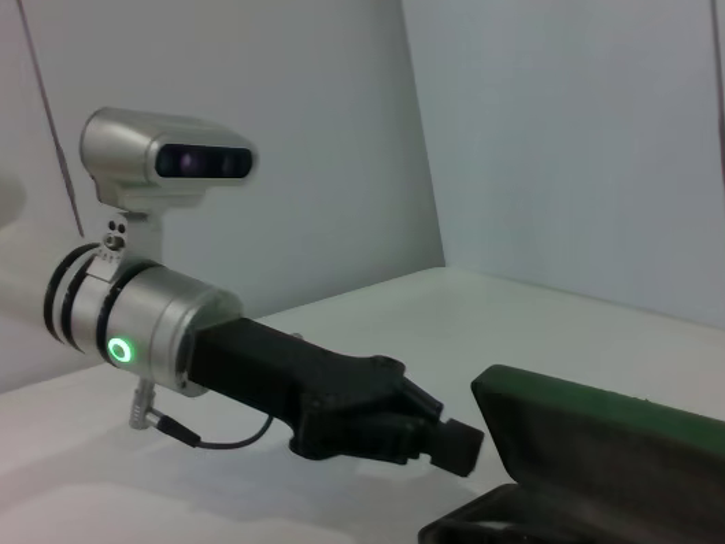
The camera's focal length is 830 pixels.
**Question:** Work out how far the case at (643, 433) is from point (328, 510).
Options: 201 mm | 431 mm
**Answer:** 201 mm

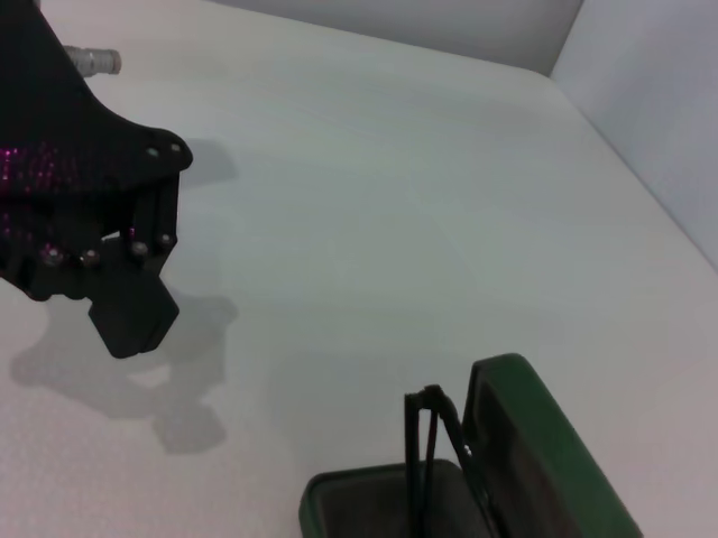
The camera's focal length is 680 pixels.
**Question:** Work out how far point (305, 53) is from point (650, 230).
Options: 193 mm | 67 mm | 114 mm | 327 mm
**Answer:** 327 mm

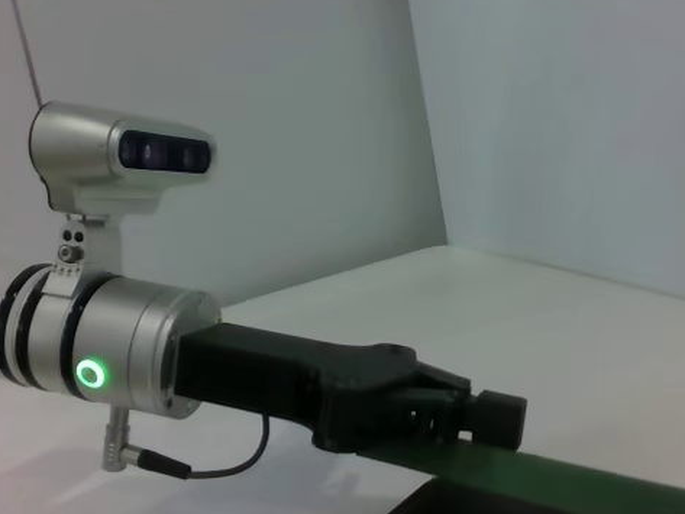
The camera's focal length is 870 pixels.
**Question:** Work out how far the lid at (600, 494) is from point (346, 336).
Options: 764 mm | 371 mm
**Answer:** 371 mm

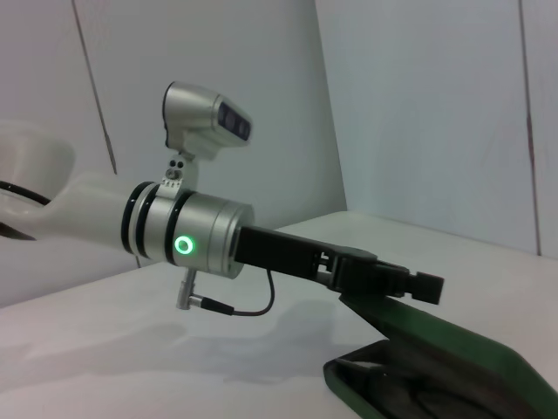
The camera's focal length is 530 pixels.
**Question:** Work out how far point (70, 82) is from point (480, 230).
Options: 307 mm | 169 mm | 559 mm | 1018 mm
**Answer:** 559 mm

